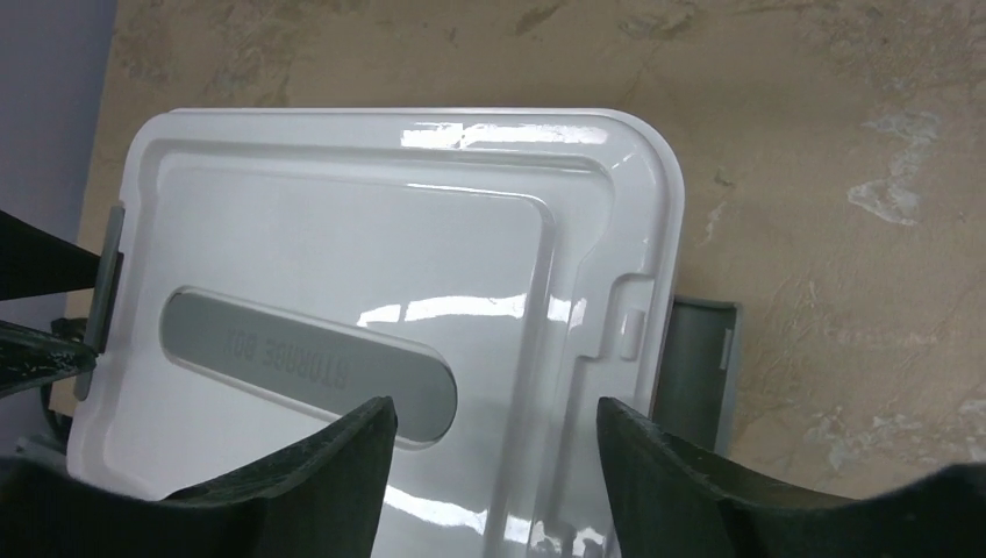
<question>I need the distance from the fingertips to the lid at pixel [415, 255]. Give it in meters. Just the number.</question>
<answer>0.068</answer>
